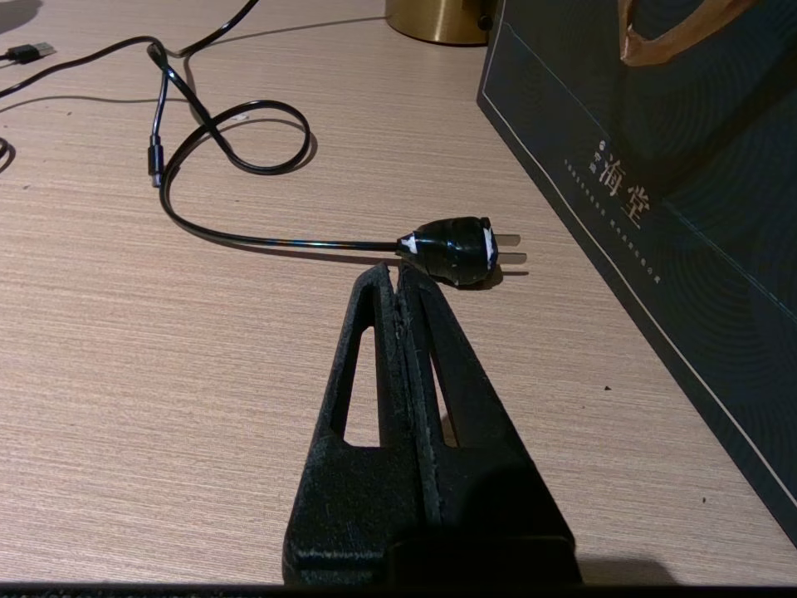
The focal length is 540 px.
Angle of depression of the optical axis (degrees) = 47
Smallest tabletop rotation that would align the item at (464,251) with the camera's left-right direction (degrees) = 3
